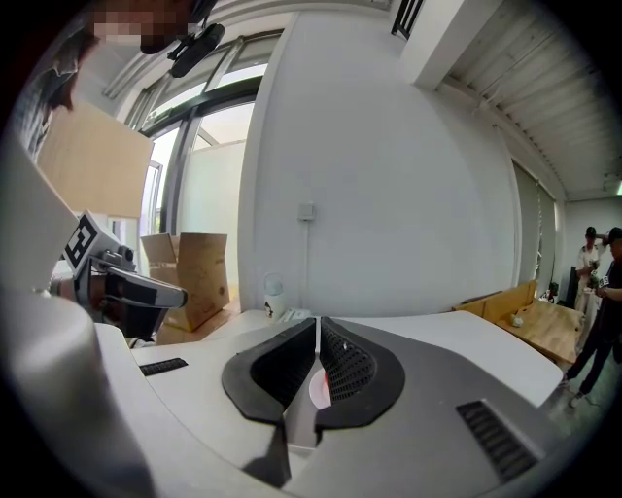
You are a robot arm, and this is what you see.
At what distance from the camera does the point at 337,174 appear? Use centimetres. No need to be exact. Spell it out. seventy-one centimetres
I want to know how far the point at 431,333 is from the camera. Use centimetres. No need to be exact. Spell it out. forty-three centimetres
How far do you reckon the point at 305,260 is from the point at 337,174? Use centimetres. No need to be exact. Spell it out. forty-seven centimetres
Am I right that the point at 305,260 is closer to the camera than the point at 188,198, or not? yes
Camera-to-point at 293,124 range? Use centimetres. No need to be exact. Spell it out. seventy centimetres
